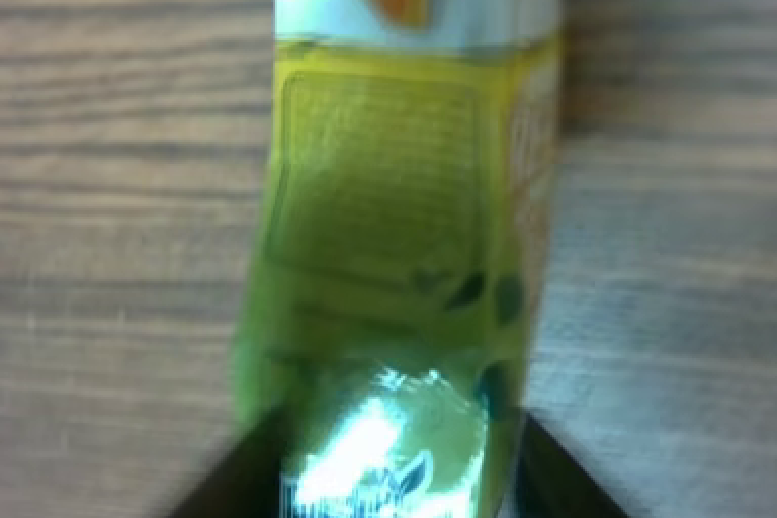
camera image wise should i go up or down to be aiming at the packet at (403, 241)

up

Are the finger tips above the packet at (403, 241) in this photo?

no

